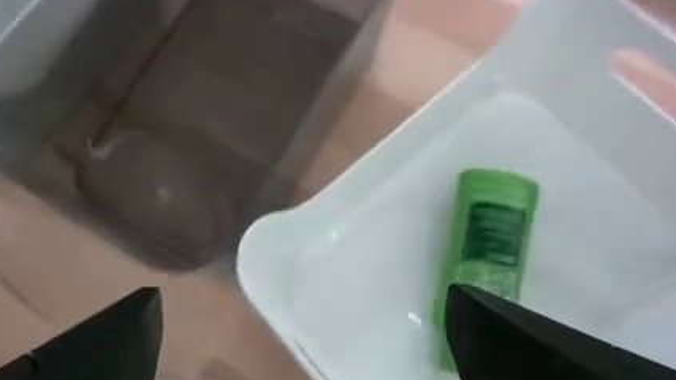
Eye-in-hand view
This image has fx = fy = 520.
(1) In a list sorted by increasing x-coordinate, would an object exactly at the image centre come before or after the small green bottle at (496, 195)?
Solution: before
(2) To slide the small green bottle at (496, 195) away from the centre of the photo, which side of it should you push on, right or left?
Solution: left
